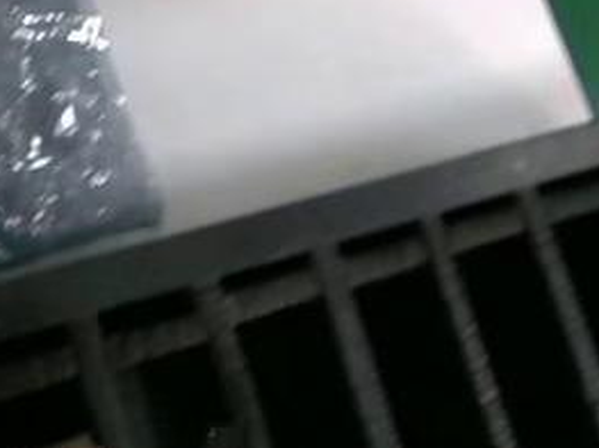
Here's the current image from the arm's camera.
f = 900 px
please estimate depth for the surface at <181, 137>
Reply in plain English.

Measured from the camera, the surface at <181, 137> is 406 mm away.

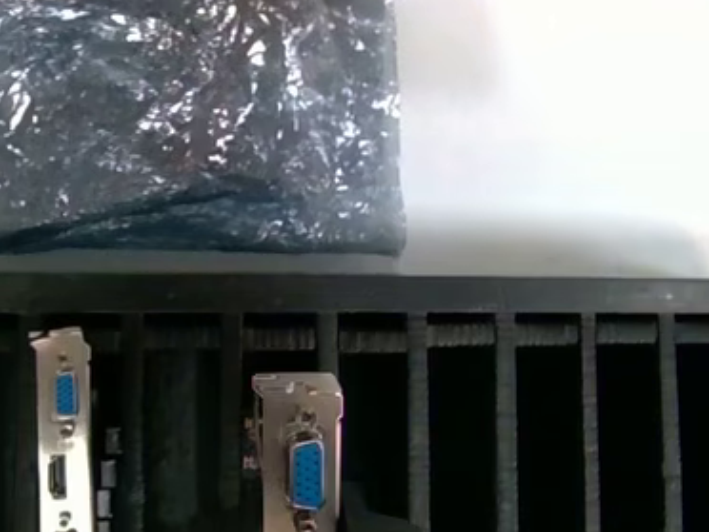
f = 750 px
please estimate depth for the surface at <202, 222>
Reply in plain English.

Measured from the camera, the surface at <202, 222> is 375 mm away.

